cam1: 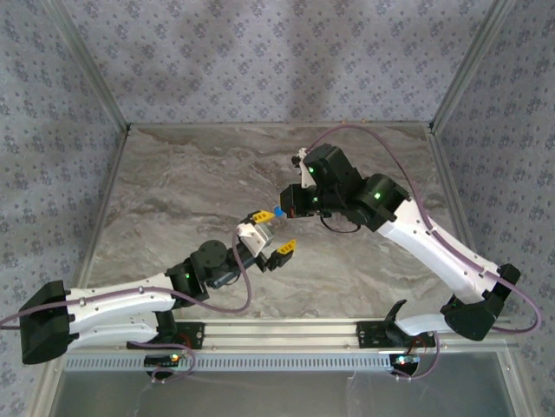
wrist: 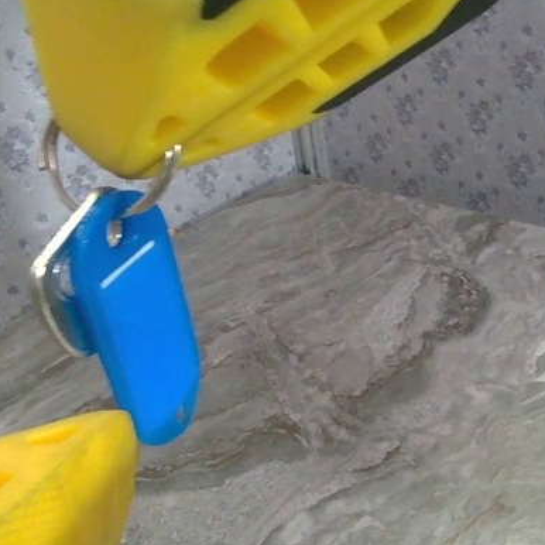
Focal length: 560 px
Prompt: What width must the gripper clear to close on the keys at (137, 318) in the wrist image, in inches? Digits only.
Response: 0.8

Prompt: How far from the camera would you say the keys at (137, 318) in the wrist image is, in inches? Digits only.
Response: 3.2

